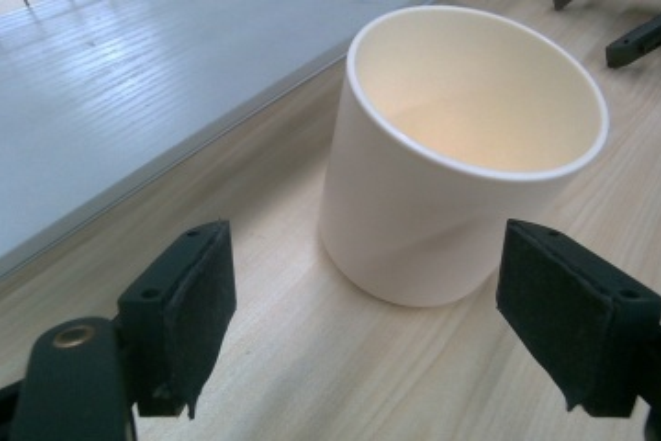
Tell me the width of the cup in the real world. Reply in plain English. I'd estimate 2.5 inches.
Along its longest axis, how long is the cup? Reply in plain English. 4.4 inches, roughly.
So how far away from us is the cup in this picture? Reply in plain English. It's 7.0 inches away.
